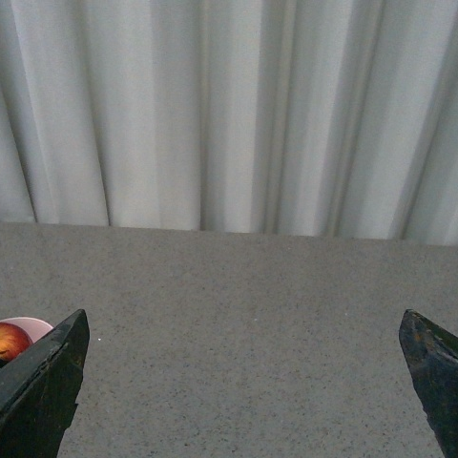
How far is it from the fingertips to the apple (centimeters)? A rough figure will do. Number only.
34
